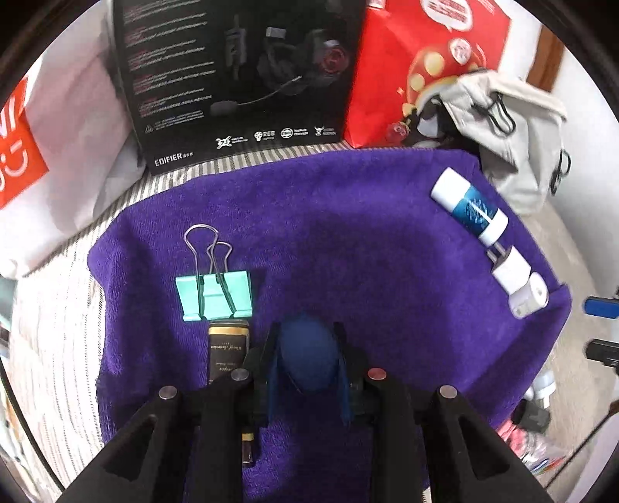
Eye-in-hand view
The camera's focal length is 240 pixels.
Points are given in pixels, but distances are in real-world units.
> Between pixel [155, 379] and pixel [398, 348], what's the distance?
distance from pixel [155, 379] to pixel [398, 348] is roughly 14 cm
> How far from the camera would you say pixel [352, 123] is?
The camera sees pixel [352, 123] at a depth of 22 cm.
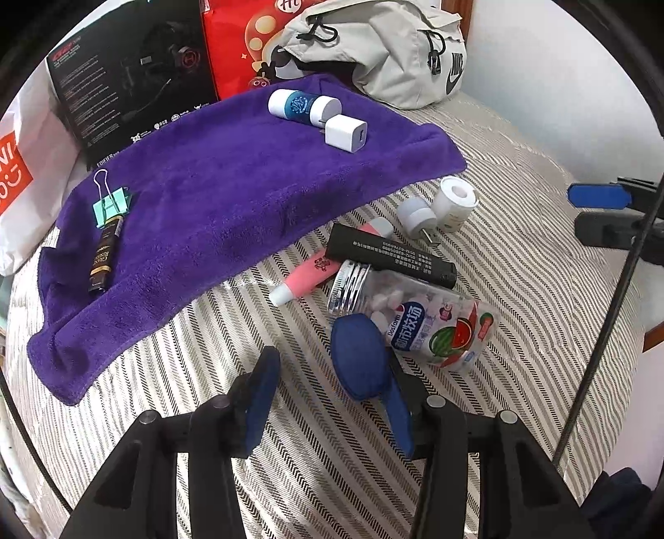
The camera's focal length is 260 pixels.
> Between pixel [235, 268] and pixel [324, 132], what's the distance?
distance from pixel [235, 268] to pixel [324, 132] is roughly 16 cm
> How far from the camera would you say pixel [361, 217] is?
The camera sees pixel [361, 217] at a depth of 17 cm.
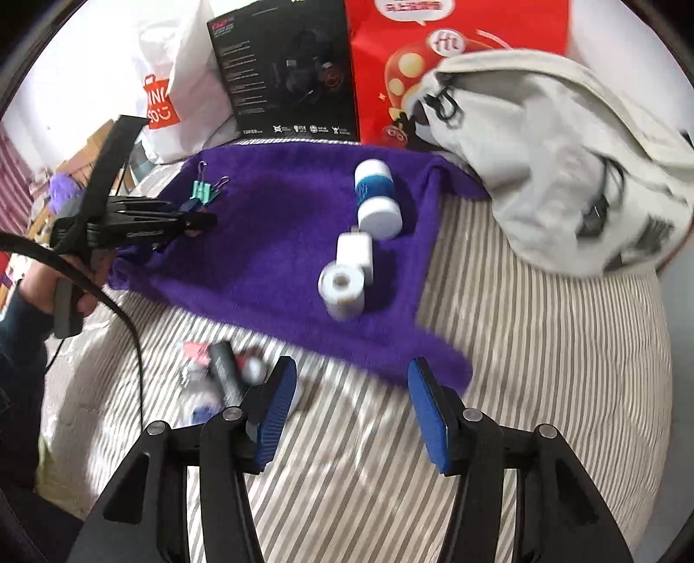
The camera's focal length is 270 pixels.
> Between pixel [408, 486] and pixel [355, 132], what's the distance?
distance from pixel [408, 486] to pixel [355, 132] is roughly 38 cm
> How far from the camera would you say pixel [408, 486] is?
The camera sees pixel [408, 486] at a depth of 13 cm.
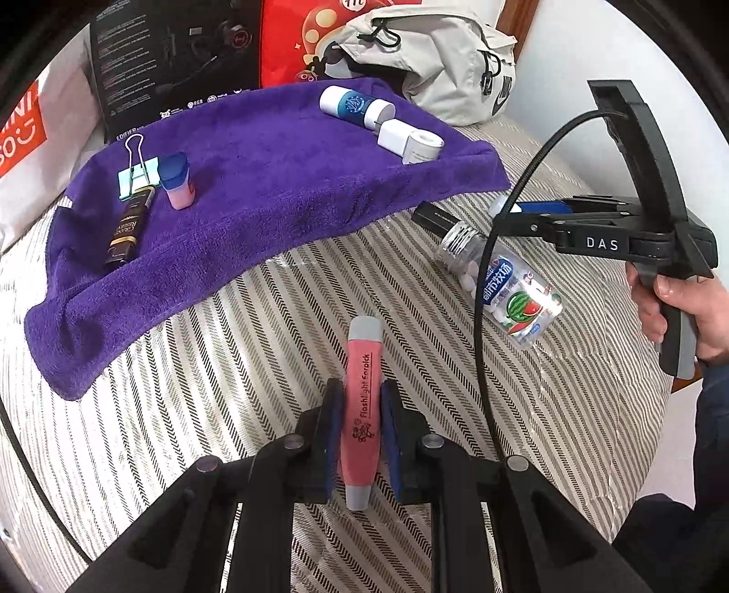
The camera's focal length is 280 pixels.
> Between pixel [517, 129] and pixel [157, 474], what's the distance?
distance from pixel [517, 129] to pixel [157, 474] is roughly 65 cm
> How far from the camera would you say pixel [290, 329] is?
The camera sees pixel [290, 329] at a depth of 14 cm.
